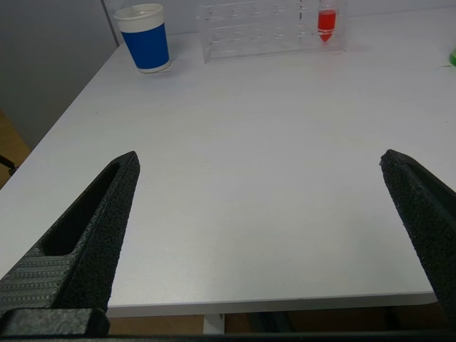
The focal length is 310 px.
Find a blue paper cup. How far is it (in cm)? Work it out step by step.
Pixel: (139, 18)
Opposite edges: (125, 41), (165, 36)
Apparent size = √((165 − 125)² + (41 − 36)²) = 40 px
True size ≈ 6.4 cm
Depth = focal length × true size / apparent size = 310 × 6.4 / 40 = 49.6 cm
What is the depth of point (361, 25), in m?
0.573
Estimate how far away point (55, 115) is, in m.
0.923
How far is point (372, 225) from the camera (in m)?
0.245
